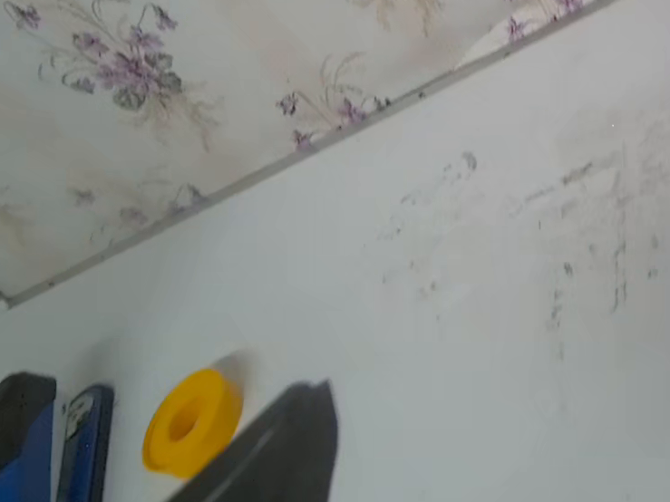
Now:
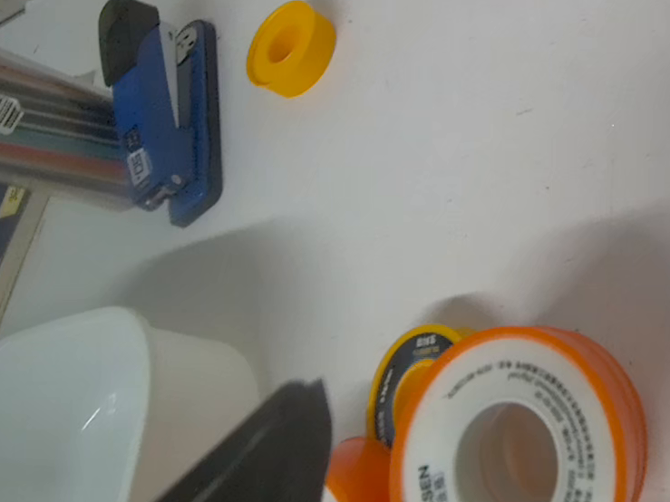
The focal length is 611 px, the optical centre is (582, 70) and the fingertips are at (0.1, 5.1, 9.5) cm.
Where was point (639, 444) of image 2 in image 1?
out of view
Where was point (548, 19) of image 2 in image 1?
[450, 389]
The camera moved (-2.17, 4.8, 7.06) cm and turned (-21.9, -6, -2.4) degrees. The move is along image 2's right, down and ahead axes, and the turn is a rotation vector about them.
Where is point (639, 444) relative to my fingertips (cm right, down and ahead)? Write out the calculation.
In image 1: out of view, so can't triangulate
Depth ≈ 19.7 cm
Right of the camera ≈ 1.8 cm
Down from the camera ≈ 11.3 cm
Offset = (right, down, depth) - fingertips = (1.8, 11.3, 19.7) - (0.1, 5.1, 9.5) = (1.7, 6.2, 10.2) cm
Would closing now pinch that exact spot? no
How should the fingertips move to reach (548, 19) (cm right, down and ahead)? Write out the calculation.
In image 1: (450, 389)
Lens distortion: small, but non-square pixels can throw off triangulation
Depth ≈ 31.4 cm
Right of the camera ≈ -1.7 cm
Down from the camera ≈ -2.4 cm
Offset = (right, down, depth) - fingertips = (-1.7, -2.4, 31.4) - (0.1, 5.1, 9.5) = (-1.8, -7.5, 21.9) cm
Would closing now pinch that exact spot? no
